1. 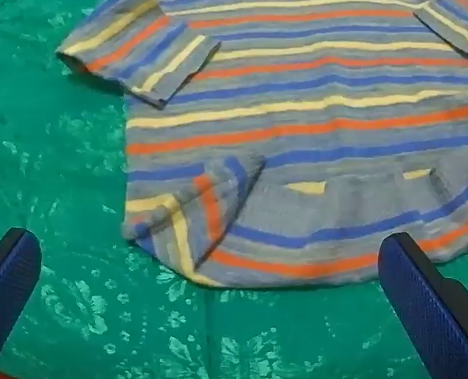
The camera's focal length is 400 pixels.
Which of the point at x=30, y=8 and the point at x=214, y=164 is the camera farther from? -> The point at x=30, y=8.
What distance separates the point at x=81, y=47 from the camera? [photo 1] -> Roughly 35.7 cm.
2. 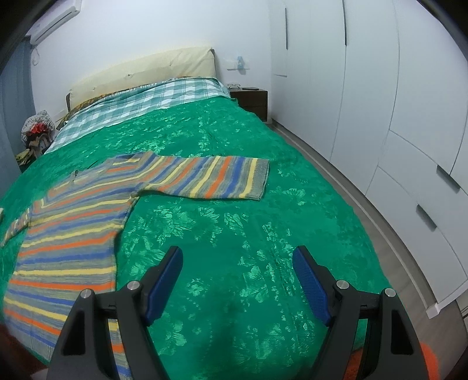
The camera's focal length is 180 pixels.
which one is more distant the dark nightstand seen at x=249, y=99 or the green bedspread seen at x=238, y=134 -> The dark nightstand.
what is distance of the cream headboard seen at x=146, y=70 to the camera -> Roughly 123.1 cm.
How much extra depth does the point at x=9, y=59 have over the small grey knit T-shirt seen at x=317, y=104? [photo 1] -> Roughly 5.8 cm.
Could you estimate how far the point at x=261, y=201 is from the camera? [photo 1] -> Roughly 31.3 cm.
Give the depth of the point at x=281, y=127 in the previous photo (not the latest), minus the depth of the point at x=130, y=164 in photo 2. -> -5.9 cm.
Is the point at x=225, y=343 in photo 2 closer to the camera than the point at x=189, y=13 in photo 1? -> Yes.
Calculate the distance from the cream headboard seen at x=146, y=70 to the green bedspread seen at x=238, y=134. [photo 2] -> Roughly 155.5 cm.
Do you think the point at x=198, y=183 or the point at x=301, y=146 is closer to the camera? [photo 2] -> The point at x=198, y=183.
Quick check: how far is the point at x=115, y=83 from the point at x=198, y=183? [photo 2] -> Roughly 177.7 cm.
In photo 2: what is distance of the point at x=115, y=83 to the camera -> Roughly 118.6 cm.
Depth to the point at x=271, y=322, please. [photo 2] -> Roughly 14.2 cm.
